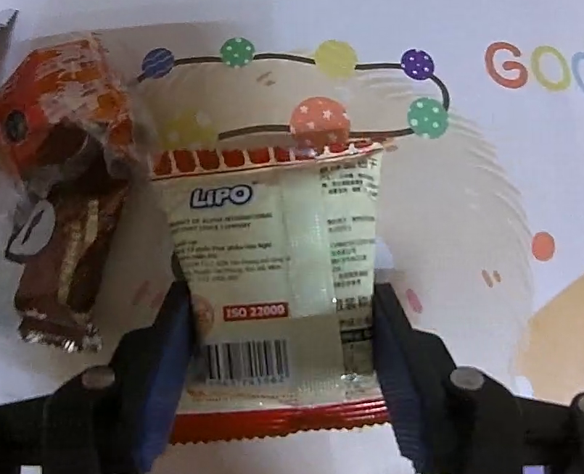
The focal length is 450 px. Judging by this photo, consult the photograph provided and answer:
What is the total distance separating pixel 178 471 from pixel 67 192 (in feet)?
0.326

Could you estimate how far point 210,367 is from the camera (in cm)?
11.3

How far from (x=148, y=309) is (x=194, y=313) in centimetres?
3.5

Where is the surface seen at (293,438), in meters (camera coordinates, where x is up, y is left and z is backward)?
(-0.067, -0.001, -0.136)

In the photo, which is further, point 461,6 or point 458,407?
point 461,6

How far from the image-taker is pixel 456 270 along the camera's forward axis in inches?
5.57

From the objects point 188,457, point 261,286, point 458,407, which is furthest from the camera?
point 188,457

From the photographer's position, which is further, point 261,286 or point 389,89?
point 389,89

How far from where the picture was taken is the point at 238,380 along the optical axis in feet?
0.369

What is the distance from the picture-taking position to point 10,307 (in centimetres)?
12.0

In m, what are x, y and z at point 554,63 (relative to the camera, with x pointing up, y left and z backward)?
(0.068, -0.110, -0.150)

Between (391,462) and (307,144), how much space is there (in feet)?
0.368

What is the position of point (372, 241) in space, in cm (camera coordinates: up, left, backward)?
(-0.2, -2.2, -11.9)

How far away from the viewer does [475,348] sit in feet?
0.456

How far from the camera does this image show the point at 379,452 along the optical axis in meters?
0.135

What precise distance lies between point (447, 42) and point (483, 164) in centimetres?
4.9

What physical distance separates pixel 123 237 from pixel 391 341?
9.3cm

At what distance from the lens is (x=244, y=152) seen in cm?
12.0

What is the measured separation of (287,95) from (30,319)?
0.113m

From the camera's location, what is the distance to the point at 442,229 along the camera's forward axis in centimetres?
14.3

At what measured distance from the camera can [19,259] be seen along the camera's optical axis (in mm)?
121

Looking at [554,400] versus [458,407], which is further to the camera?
[554,400]

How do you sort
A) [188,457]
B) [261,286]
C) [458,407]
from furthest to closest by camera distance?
[188,457], [261,286], [458,407]
